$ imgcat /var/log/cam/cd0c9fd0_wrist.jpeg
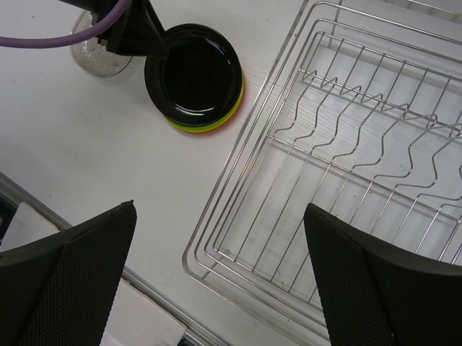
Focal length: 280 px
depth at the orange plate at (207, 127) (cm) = 45.5
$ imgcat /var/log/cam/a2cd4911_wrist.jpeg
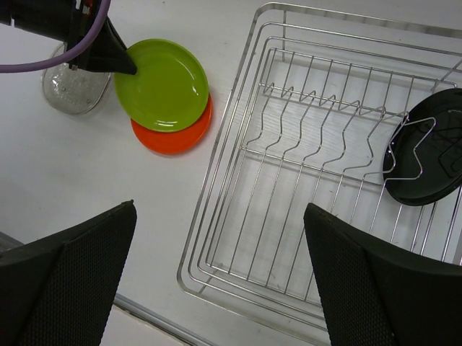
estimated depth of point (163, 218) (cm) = 49.6
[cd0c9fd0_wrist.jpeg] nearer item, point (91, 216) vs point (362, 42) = point (362, 42)
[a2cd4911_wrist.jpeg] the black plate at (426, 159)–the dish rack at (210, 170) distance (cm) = 30.9
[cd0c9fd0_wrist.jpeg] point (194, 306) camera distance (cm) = 46.7
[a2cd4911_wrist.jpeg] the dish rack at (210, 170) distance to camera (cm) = 48.5
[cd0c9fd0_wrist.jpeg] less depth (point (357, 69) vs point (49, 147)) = point (357, 69)
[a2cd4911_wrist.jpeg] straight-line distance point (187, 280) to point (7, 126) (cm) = 49.2
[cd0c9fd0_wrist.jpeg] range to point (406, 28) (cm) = 40.4
